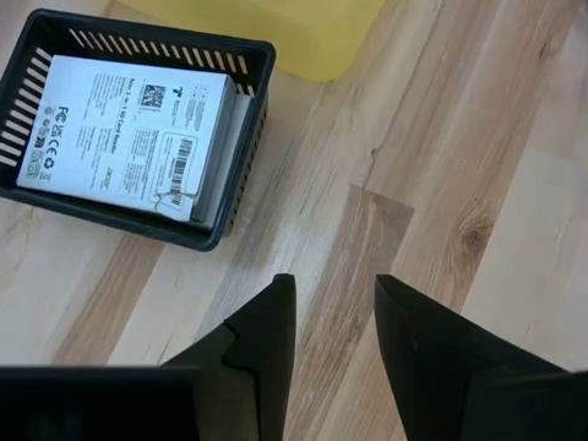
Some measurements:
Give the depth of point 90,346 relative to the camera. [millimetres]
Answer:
It's roughly 243 mm from the lens.
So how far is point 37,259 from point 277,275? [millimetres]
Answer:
Just about 161 mm.
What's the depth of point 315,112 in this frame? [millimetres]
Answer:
Close to 253 mm.
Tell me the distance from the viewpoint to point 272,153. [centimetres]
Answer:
25.2 cm.
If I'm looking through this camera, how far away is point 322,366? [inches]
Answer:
About 8.6 in.
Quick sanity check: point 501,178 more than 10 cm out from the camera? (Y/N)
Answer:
Y.
